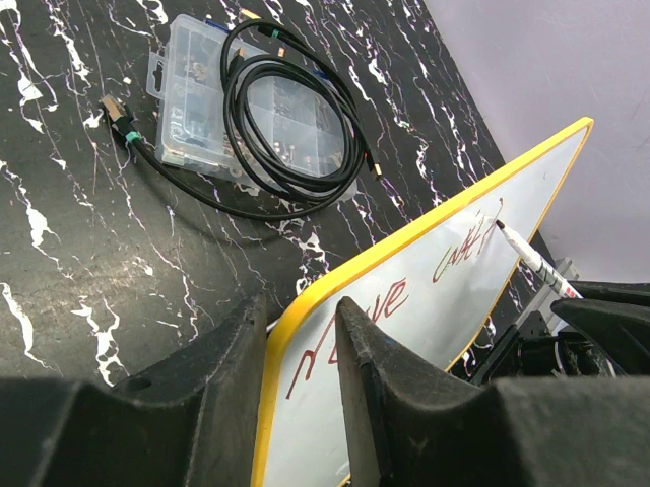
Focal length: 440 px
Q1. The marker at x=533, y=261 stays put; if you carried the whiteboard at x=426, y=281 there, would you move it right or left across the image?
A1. right

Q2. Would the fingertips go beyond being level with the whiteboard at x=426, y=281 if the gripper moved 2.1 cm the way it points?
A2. no

